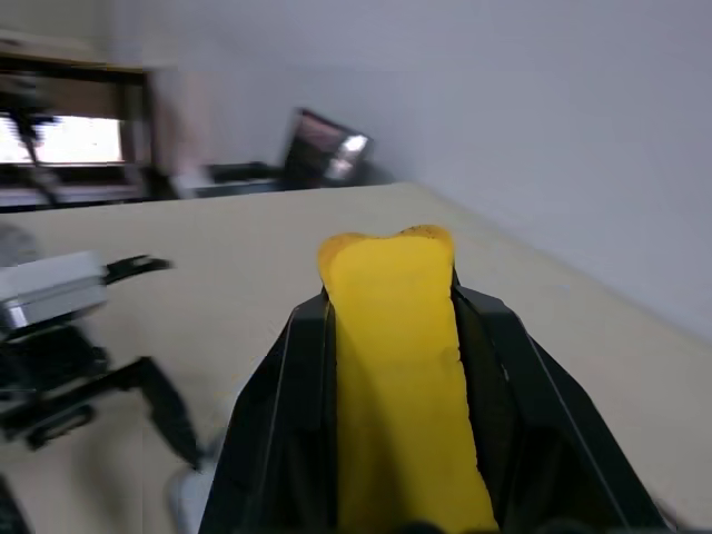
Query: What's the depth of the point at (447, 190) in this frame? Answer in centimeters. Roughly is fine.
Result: 81 cm
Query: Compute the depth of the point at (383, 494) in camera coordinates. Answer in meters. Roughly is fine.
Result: 0.07 m
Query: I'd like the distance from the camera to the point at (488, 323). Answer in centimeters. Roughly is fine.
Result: 7 cm
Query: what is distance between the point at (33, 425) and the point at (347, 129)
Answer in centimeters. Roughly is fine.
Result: 77 cm
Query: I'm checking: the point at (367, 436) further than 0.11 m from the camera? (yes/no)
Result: no
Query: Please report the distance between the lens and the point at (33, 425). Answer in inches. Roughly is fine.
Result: 9 in
